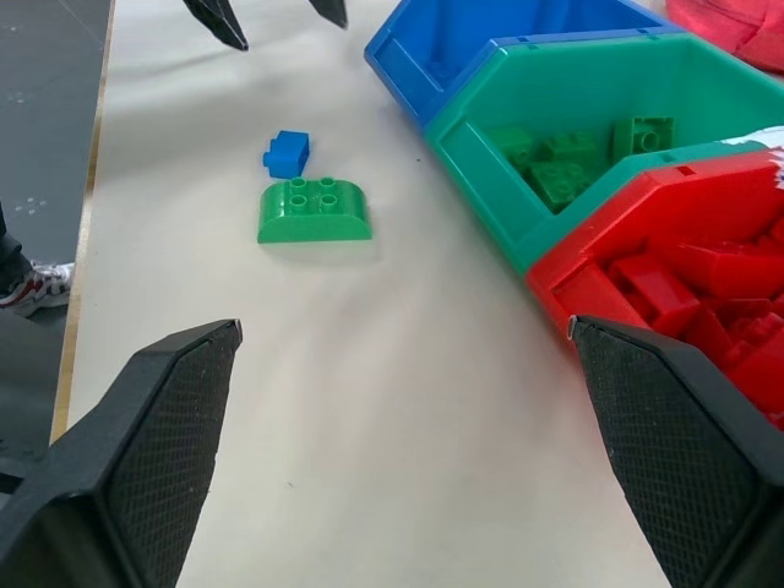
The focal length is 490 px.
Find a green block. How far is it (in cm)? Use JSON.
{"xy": [300, 208], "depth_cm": 25.2}
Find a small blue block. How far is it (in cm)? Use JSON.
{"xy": [284, 159], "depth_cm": 28.9}
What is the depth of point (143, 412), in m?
0.06
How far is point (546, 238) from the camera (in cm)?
21.8
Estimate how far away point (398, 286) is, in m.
0.25
